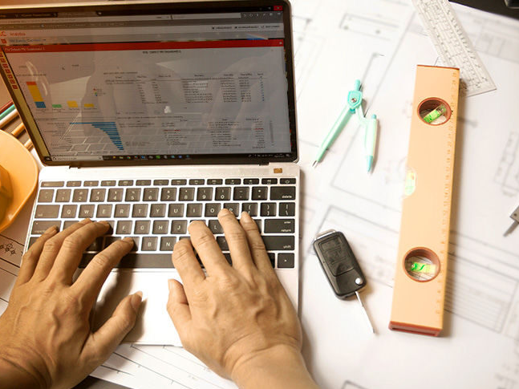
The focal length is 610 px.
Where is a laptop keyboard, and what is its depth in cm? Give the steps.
Pixel: (171, 213)
Endpoints: (34, 213), (293, 216)
Apparent span = √((293 - 34)² + (216 - 213)²) = 259 px
Real span ≈ 28.0 cm
Depth = focal length · real span / apparent span = 610 · 28.0 / 259 = 65.9 cm
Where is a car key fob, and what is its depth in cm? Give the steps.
Pixel: (338, 263)
Endpoints: (324, 232), (354, 293)
Apparent span = √((354 - 324)² + (293 - 232)²) = 68 px
Real span ≈ 6.9 cm
Depth = focal length · real span / apparent span = 610 · 6.9 / 68 = 61.9 cm
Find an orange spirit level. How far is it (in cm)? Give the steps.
Pixel: (427, 204)
Endpoints: (415, 332), (439, 67)
Apparent span = √((439 - 415)² + (332 - 67)²) = 266 px
Real span ≈ 27.8 cm
Depth = focal length · real span / apparent span = 610 · 27.8 / 266 = 63.8 cm
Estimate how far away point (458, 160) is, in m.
0.665
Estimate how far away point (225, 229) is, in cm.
62.5
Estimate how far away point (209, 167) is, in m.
0.669
